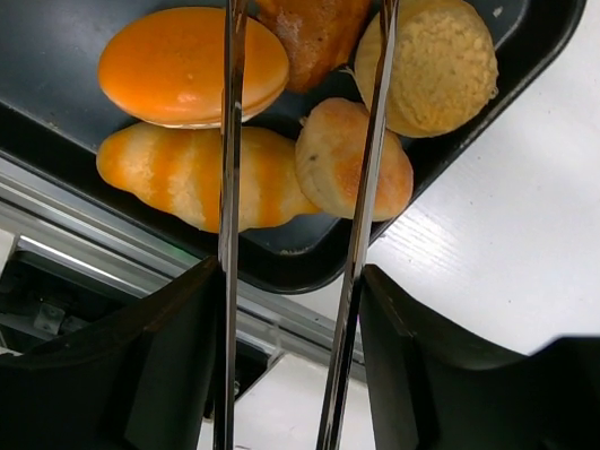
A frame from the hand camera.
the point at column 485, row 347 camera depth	75 millimetres
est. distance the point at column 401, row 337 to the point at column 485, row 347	14 millimetres
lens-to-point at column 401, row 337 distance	82 millimetres
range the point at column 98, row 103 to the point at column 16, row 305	174 millimetres
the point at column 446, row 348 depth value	75 millimetres
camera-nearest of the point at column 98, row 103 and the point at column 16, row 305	The point at column 98, row 103
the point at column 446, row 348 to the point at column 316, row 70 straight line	172 millimetres
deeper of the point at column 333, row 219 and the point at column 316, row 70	The point at column 333, row 219
